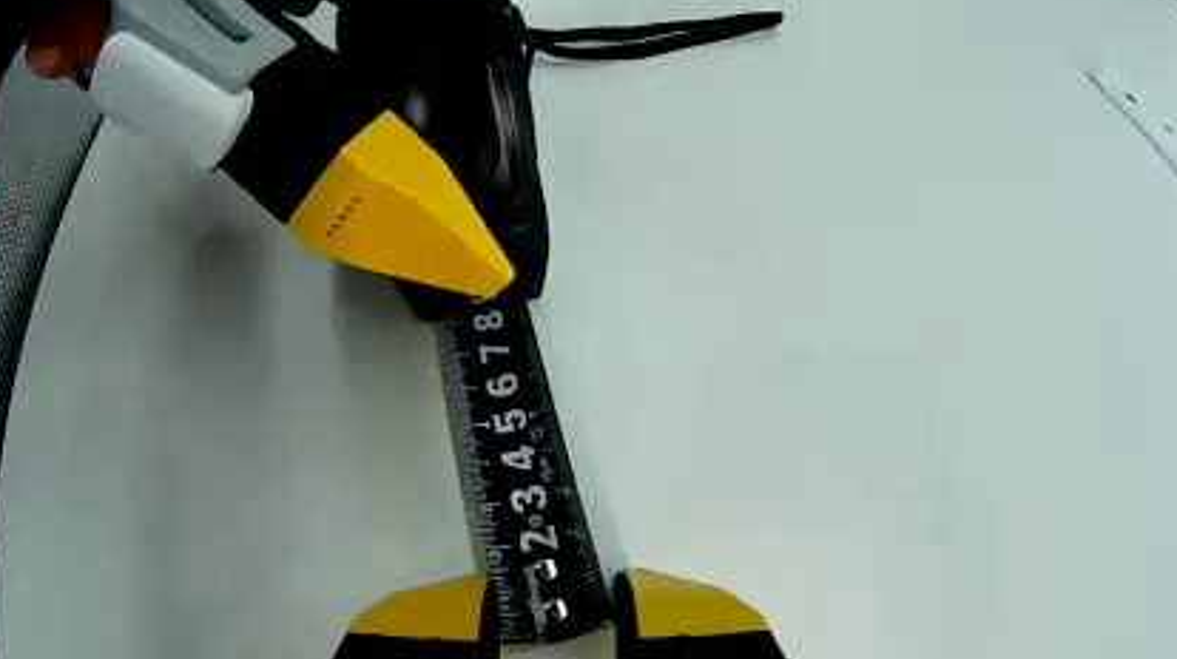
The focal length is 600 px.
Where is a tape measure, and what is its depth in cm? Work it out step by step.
Position in the image: (527, 512)
Opposite edges: (465, 486), (566, 457)
Size in pixels = sqrt((566 - 465)**2 + (486 - 457)**2) = 105 px
True size ~ 2.3 cm
Depth = focal length * true size / size in pixels = 600 * 2.3 / 105 = 13.1 cm
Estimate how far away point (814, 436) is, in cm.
14.0
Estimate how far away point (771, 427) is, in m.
0.14
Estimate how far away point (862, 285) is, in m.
0.17
